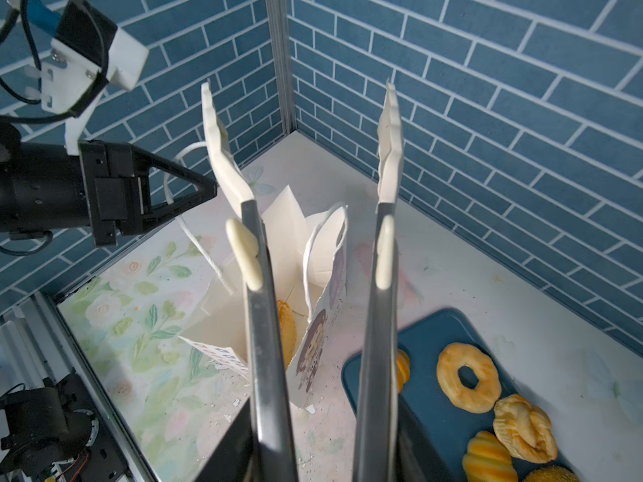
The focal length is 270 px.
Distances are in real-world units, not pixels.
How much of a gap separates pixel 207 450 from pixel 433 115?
0.689 m

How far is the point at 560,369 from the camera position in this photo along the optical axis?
0.496m

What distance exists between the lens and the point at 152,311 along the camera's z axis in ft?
1.811

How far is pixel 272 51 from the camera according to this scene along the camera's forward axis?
2.275ft

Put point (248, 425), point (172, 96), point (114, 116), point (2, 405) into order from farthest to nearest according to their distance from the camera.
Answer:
point (172, 96), point (114, 116), point (2, 405), point (248, 425)

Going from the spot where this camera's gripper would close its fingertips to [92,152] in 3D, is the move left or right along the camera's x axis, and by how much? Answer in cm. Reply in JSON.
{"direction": "left", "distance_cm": 14.7}

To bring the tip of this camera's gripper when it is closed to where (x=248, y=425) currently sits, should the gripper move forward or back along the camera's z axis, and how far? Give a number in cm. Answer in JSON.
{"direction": "back", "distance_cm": 1.9}

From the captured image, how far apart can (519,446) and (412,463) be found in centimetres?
48.3

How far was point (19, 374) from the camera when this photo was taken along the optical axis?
0.489m

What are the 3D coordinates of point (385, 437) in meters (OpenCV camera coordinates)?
(0.016, 0.045, 0.064)

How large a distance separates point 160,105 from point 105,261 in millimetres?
375

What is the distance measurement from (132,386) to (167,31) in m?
0.610

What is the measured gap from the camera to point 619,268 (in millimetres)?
466

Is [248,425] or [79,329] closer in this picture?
[248,425]

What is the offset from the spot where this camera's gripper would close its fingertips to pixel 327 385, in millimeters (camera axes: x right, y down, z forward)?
(12, 192, 391)

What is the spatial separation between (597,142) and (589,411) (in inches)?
16.55

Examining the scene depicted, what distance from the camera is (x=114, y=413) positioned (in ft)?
1.542

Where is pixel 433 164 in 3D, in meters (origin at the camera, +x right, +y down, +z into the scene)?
(0.242, -0.154, 0.596)

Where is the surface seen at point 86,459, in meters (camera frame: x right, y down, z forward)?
(-0.376, 0.326, 0.415)

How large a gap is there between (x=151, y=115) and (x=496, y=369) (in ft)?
2.655

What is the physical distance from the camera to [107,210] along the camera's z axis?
0.188 metres

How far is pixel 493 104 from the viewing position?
0.452m

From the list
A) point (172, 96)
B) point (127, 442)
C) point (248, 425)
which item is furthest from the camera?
point (172, 96)

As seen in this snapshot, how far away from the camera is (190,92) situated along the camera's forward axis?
1.946 feet

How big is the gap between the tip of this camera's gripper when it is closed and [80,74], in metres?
0.253

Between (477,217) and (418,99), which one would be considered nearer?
(418,99)

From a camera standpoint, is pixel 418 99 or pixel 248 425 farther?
pixel 418 99
